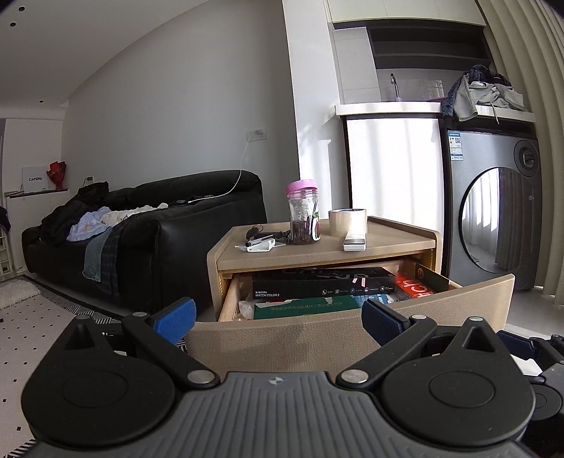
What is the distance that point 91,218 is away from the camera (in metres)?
1.536

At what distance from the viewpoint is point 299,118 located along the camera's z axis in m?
1.303

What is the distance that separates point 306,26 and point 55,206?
159.92 inches

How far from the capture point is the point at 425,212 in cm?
107.8

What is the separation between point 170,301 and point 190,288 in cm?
10.3

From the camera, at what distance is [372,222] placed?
0.741 m

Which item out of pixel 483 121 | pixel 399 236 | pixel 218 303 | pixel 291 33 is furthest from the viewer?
pixel 291 33

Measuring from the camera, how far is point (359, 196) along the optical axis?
1.178 metres

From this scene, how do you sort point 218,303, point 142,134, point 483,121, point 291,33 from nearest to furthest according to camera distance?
point 218,303 < point 483,121 < point 291,33 < point 142,134

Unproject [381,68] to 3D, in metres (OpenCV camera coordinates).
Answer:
(0.721, -1.165, 1.458)

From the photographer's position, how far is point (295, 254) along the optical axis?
436 mm

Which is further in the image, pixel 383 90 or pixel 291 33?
pixel 383 90

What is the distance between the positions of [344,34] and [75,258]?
2.242 meters

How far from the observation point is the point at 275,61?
1.716m

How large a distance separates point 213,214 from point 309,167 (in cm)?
54.8

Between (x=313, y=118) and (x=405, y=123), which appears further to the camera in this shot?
(x=313, y=118)

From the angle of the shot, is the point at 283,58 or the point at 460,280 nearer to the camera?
the point at 460,280

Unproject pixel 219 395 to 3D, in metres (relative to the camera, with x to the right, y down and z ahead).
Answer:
(-0.013, 0.035, 0.050)

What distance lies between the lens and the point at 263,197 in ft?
6.246

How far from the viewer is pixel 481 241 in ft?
3.118

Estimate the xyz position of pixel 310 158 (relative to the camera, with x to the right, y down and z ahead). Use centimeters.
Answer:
(17.0, -40.5, 132.9)

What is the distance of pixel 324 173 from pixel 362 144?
0.270m

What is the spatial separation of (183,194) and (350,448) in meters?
1.947
